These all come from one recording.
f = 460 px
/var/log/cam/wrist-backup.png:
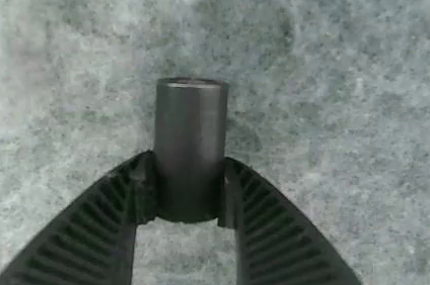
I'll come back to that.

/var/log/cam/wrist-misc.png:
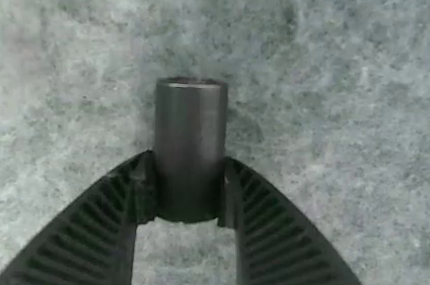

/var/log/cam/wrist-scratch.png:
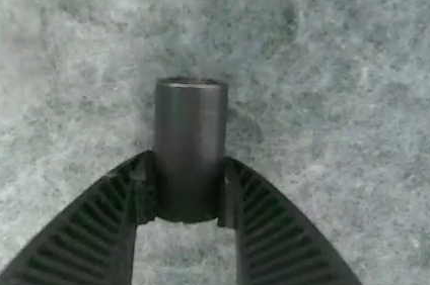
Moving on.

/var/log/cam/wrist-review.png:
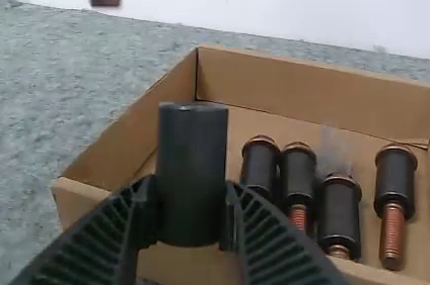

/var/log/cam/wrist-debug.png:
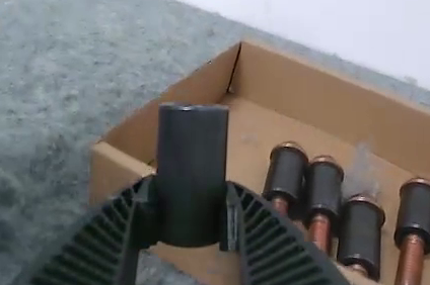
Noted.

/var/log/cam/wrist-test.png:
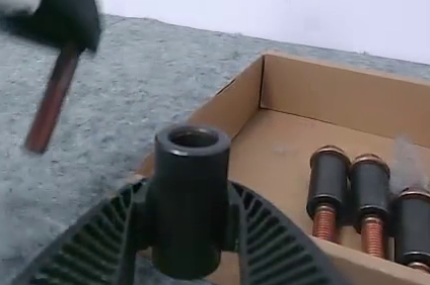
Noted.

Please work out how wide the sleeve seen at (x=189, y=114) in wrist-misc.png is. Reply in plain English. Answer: The sleeve seen at (x=189, y=114) in wrist-misc.png: about 1.9 cm.
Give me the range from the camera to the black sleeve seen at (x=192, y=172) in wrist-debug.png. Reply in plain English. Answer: 11.3 cm.
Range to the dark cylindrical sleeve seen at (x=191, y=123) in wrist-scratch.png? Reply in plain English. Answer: 11.4 cm, roughly.
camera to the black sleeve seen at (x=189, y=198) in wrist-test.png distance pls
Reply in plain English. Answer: Close to 10.6 cm.
